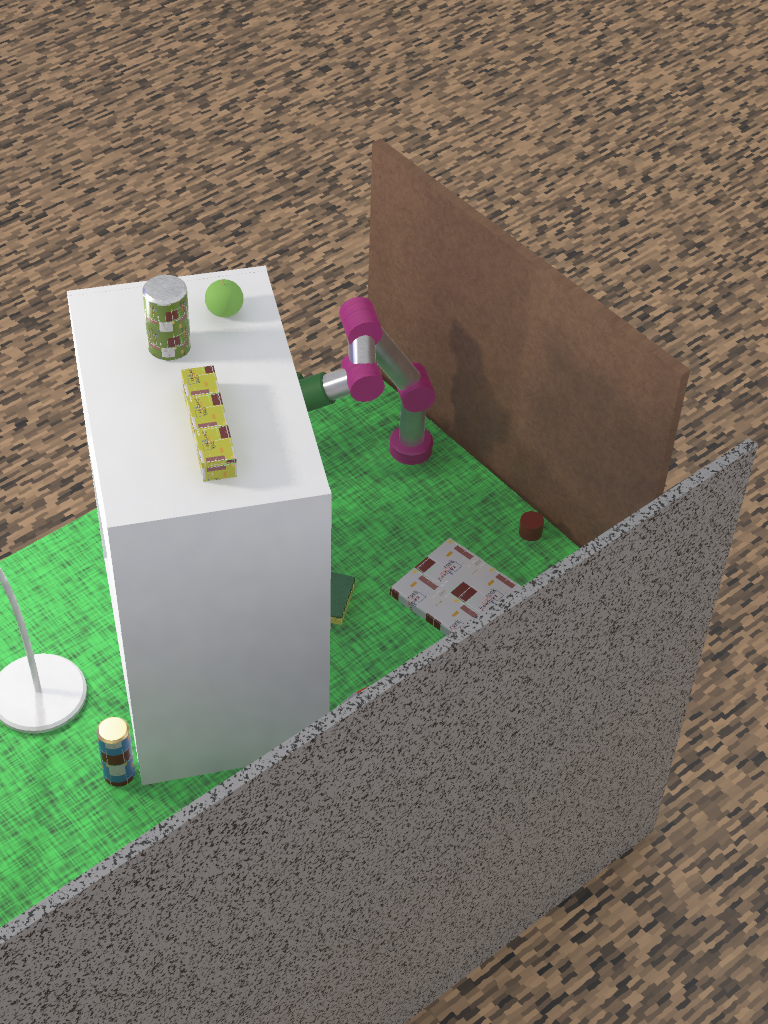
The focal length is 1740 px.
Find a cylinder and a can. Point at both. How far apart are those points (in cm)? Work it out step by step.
Cylinder: at (531, 526), depth ≈ 328.2 cm
Can: at (167, 317), depth ≈ 259.1 cm
Difference across the image ≈ 67.9 cm
Depth difference = 328.2 − 259.1 = 69.1 cm
Total distance = √(difference across the image² + depth difference²) = √(67.9² + 69.1²) = 96.9 cm
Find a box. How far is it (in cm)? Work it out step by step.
Pixel: (208, 423)
Edges: (191, 427), (226, 419)
Apparent size = √((226 − 191)² + (427 − 419)²) = 36 px
True size ≈ 5.2 cm
Depth = focal length × true size / apparent size = 1740 × 5.2 / 36 = 251.3 cm
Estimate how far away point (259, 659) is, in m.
2.735
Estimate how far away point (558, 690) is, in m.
2.825
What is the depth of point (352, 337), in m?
3.140
